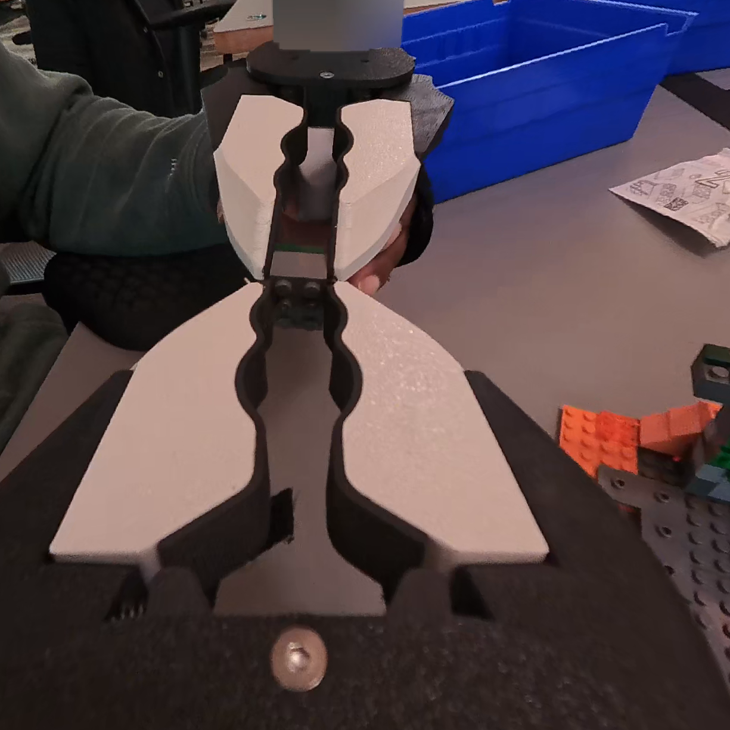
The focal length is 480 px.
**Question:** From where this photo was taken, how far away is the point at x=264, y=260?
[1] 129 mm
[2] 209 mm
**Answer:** [1] 129 mm

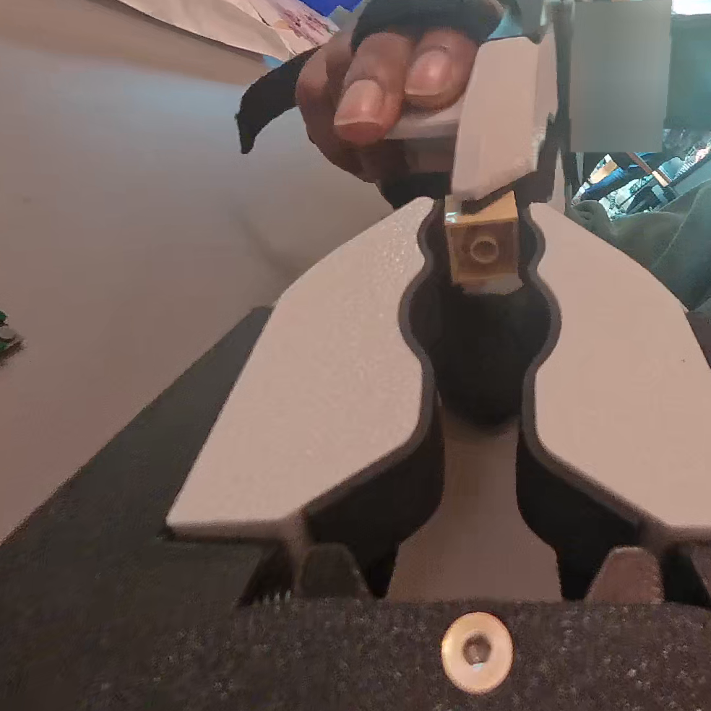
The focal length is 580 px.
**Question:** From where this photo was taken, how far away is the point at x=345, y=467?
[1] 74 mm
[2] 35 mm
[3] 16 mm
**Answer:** [1] 74 mm

